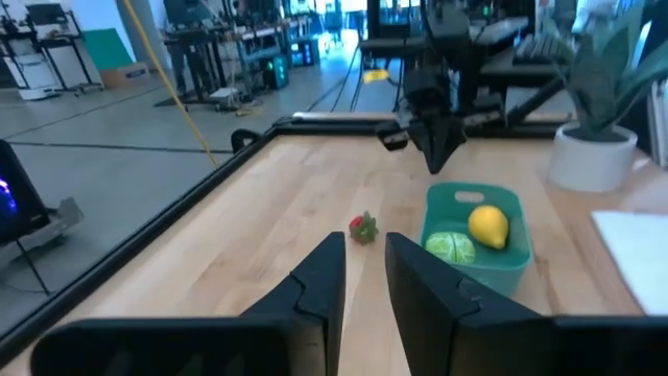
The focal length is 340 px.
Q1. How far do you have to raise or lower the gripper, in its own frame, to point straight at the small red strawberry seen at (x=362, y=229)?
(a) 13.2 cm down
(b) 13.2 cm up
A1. a

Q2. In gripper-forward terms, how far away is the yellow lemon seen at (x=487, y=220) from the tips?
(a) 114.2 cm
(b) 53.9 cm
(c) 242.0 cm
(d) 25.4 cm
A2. d

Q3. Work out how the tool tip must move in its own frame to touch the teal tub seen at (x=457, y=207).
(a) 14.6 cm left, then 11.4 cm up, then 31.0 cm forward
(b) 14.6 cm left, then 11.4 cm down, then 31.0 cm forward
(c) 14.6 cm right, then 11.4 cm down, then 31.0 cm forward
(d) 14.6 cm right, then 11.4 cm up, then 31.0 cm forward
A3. c

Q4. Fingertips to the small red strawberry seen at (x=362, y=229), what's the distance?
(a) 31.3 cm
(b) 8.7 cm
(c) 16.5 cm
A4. a

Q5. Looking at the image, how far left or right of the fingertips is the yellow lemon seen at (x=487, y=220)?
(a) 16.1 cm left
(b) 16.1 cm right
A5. b

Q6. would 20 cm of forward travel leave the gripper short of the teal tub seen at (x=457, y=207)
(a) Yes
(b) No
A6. a

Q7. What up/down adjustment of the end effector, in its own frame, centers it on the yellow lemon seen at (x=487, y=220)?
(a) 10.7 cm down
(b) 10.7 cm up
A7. a

